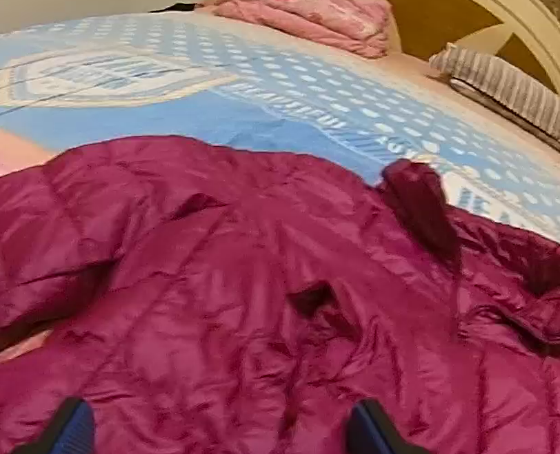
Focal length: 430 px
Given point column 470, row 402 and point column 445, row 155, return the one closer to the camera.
point column 470, row 402
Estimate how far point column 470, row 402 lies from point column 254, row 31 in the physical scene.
113.3 cm
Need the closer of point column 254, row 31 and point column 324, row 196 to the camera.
point column 324, row 196
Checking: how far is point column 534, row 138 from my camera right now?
113.7 cm
